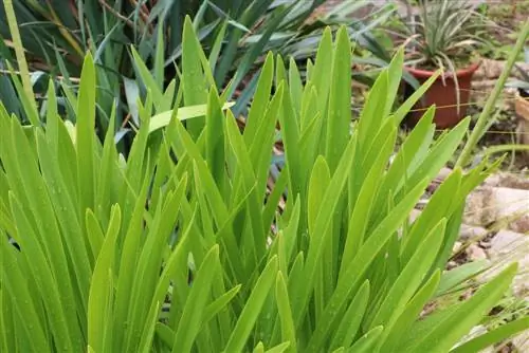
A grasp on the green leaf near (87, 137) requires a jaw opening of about 0.02m.
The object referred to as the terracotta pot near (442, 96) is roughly 0.22m long.
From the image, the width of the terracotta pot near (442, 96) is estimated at 0.16m.
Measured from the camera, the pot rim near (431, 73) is 2.83m away.
